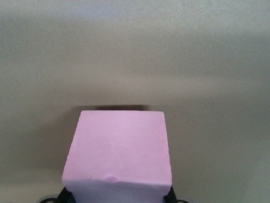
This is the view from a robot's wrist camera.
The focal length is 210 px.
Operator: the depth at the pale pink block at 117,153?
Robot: 127 mm
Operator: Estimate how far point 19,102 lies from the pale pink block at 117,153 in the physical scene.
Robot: 92 mm
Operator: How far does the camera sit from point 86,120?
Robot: 147 mm
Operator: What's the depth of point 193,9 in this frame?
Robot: 155 mm
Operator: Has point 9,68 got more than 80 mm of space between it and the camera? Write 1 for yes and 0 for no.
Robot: 1
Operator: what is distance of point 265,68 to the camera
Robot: 179 mm
